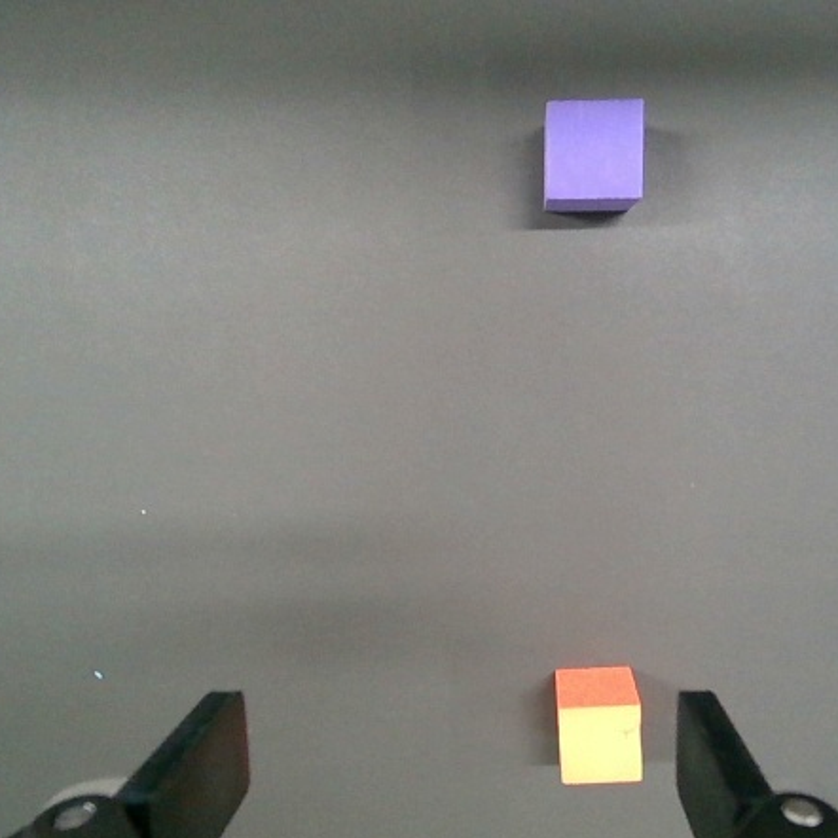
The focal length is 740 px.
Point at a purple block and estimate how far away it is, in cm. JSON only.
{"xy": [594, 137], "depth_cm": 46.0}
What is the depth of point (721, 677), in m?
0.586
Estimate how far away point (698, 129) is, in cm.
51.1
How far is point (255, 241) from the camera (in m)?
0.539
